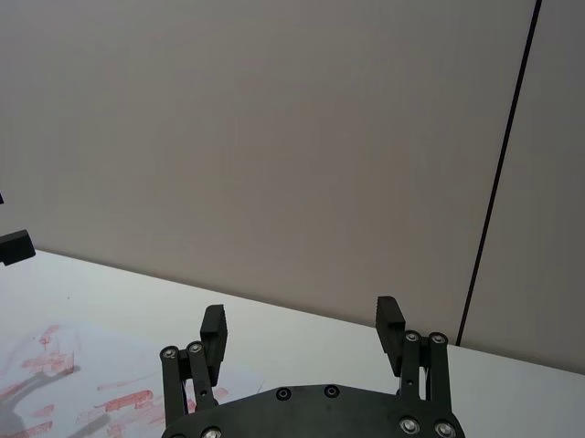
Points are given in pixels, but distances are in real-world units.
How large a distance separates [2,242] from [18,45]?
43.2cm

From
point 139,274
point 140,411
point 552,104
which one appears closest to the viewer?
point 140,411

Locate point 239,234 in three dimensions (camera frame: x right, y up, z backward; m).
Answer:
(-0.076, -0.022, -0.503)

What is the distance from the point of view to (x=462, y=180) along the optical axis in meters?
0.407

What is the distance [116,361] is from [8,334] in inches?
5.88

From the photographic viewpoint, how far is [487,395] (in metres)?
0.361

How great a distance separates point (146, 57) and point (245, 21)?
145 mm

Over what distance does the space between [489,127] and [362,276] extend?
0.229 metres

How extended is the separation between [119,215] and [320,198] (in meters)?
0.318

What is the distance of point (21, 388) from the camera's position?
0.350 meters

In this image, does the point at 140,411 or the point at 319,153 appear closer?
the point at 140,411

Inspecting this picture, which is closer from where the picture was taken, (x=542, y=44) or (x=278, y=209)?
(x=542, y=44)

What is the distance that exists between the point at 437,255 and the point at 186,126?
0.365 m

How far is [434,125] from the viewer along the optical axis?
0.399m

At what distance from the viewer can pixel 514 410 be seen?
348 mm

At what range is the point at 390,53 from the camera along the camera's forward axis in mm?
391

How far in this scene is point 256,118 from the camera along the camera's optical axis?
1.478 feet

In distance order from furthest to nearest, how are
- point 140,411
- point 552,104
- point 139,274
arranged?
point 139,274 > point 552,104 > point 140,411

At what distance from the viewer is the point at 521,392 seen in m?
0.367

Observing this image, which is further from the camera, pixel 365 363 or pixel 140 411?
pixel 365 363

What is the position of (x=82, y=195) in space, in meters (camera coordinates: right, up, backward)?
(-0.334, 0.037, -0.562)

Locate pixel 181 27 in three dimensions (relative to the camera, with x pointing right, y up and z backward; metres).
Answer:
(-0.141, 0.239, -0.444)

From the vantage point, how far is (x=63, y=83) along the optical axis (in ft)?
1.683
